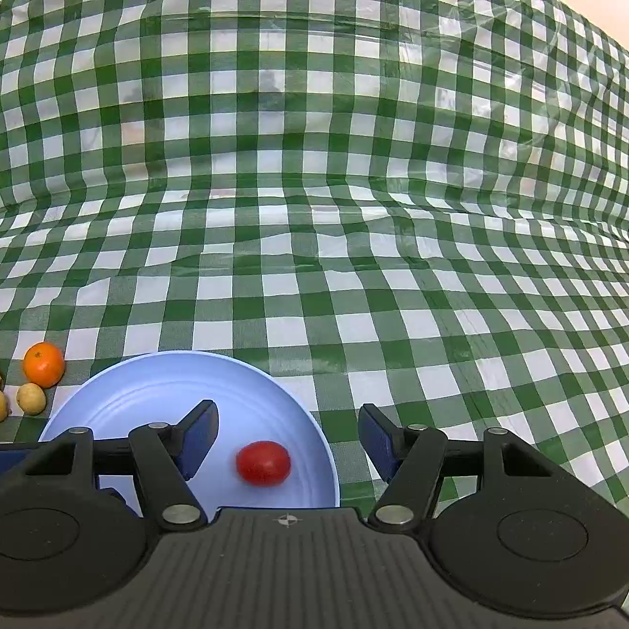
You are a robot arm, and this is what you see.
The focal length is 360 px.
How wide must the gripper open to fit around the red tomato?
1.3 in
